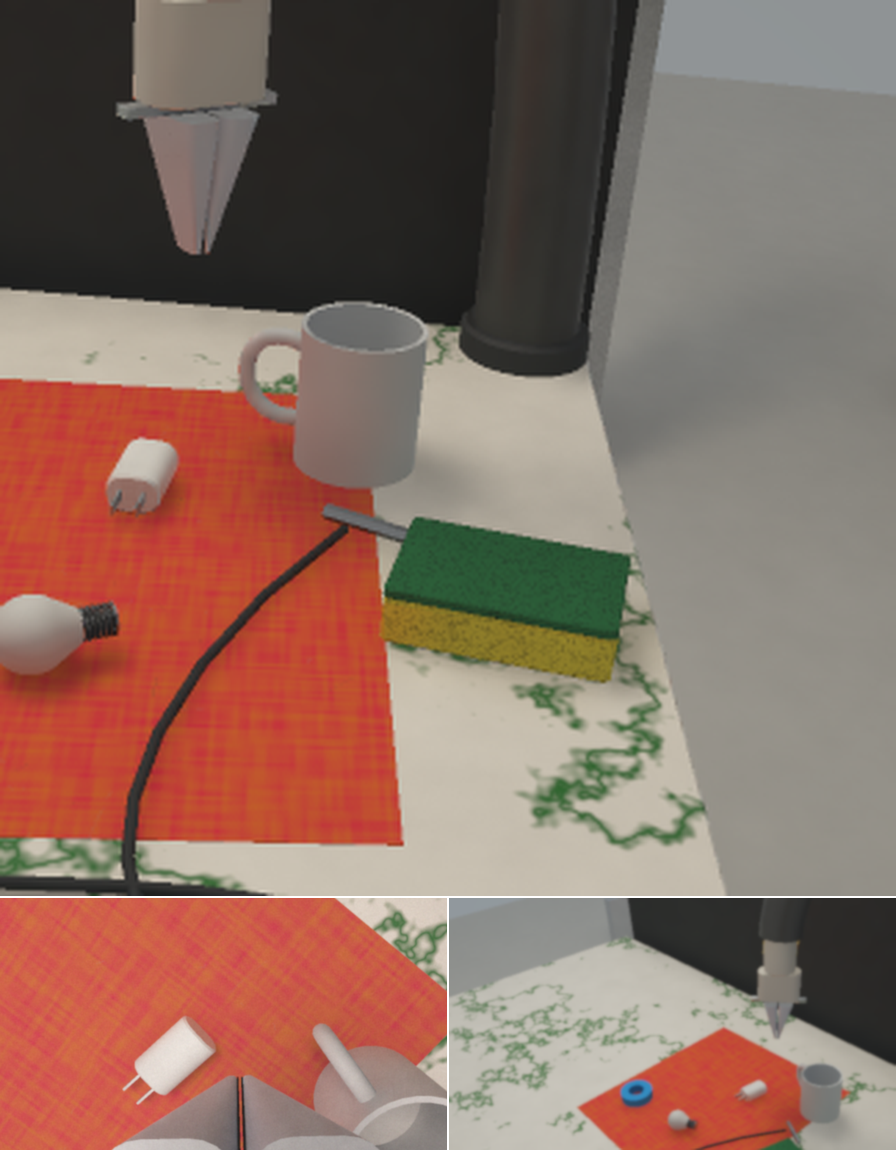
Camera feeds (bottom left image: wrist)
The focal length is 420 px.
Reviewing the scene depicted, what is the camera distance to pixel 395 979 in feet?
0.861

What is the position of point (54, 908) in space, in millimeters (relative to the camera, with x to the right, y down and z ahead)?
(-107, -73, 265)

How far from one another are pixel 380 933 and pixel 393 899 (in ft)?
0.069

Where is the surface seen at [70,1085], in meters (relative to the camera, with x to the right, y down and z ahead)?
(-0.105, 0.042, 0.290)

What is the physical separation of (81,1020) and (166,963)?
0.070 metres

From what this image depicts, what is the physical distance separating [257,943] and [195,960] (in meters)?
0.040

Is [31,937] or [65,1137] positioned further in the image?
[65,1137]

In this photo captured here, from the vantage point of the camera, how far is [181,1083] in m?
0.285

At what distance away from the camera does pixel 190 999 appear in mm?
272

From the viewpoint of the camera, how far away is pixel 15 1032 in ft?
0.932

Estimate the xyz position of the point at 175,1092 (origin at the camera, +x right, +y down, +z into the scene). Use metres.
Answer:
(-0.033, 0.047, 0.287)

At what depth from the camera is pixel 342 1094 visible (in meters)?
0.229

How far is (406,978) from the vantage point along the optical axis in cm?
26.2

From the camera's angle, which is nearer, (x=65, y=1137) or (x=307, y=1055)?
(x=307, y=1055)

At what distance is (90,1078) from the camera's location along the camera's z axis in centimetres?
28.8

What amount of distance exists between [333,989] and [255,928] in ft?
0.206

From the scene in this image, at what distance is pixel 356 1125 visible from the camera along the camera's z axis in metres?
0.196

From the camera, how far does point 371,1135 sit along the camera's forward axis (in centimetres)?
28.1

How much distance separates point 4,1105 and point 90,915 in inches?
5.77

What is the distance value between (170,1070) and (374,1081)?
0.118 m
